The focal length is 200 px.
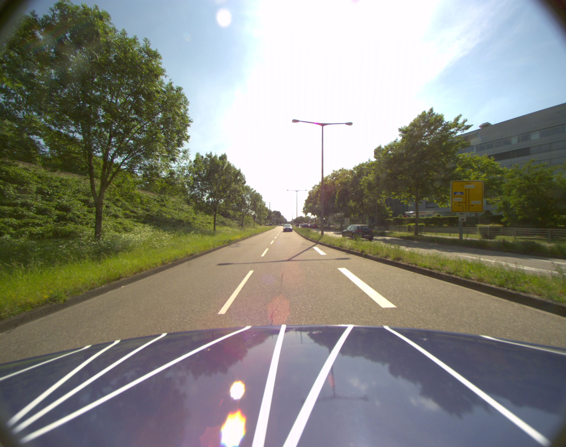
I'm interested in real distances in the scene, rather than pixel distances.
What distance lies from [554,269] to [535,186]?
23625mm

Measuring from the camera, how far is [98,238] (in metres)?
8.99

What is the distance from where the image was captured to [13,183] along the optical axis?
11391 mm

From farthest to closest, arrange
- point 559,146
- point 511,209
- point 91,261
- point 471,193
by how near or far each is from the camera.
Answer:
1. point 559,146
2. point 511,209
3. point 471,193
4. point 91,261

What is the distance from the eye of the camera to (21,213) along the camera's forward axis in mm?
9921

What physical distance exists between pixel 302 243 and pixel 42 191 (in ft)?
55.4

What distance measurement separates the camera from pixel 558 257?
9491 millimetres

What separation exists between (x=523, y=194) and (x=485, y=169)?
1868 cm

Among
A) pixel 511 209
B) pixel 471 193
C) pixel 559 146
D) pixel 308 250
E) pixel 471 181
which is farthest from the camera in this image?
pixel 559 146

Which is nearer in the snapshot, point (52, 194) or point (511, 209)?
point (52, 194)

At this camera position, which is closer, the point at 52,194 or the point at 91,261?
the point at 91,261

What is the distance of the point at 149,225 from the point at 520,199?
3825cm

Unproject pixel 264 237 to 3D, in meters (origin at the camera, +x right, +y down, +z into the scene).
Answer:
(-2.31, 1.43, 23.78)

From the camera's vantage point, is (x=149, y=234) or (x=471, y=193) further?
(x=471, y=193)

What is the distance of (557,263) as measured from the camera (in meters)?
8.96

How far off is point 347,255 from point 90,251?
11.4 meters

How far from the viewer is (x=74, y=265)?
6584 mm

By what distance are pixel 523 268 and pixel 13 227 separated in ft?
70.9

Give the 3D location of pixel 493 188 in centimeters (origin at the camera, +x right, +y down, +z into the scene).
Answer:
(3951, -712, 3754)

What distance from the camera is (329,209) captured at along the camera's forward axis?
60.1m

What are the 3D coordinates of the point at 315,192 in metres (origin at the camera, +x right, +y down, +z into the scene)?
(10.98, -11.72, 70.39)

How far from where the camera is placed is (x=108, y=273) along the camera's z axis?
559 centimetres

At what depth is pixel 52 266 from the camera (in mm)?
6270
